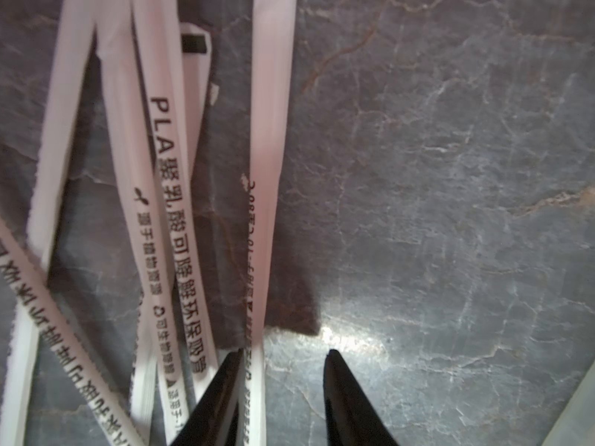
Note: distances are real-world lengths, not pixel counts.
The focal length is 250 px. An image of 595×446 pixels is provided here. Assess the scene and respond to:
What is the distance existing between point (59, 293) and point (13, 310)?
19 millimetres

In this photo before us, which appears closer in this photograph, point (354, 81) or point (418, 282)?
point (354, 81)

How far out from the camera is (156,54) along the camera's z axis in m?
0.067

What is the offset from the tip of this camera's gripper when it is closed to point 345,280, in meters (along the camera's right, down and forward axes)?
(0.025, -0.028, 0.008)

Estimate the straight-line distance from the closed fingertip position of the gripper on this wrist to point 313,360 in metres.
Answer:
0.020

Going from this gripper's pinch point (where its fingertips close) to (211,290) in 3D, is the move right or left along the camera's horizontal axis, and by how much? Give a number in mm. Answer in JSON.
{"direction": "left", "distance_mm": 28}

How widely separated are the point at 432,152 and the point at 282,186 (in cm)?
5.7

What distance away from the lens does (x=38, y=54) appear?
0.237ft

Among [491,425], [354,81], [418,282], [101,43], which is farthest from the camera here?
[491,425]

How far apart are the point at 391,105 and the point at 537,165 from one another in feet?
0.211

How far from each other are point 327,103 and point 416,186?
45 millimetres

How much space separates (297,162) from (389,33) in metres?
0.050

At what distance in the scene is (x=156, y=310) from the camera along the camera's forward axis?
3.30 inches

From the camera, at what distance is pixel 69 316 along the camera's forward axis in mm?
91

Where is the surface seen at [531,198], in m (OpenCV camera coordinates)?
(0.093, -0.009, 0.106)

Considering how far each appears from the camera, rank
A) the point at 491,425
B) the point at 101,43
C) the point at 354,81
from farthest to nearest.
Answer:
the point at 491,425
the point at 354,81
the point at 101,43

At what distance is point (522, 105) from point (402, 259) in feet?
0.224

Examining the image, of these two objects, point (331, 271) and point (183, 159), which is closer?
point (183, 159)

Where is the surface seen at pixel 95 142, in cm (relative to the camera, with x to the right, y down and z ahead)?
(-6.8, -2.5, 7.9)

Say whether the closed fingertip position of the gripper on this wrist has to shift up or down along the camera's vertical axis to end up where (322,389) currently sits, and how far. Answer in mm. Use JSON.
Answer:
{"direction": "down", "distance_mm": 20}

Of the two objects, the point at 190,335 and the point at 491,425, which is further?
the point at 491,425

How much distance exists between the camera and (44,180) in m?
0.075

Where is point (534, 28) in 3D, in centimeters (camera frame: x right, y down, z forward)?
(8.2, -6.3, 9.1)

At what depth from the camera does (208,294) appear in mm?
97

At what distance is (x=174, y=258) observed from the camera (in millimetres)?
82

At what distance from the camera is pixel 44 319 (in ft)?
0.252

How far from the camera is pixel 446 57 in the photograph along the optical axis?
0.294ft
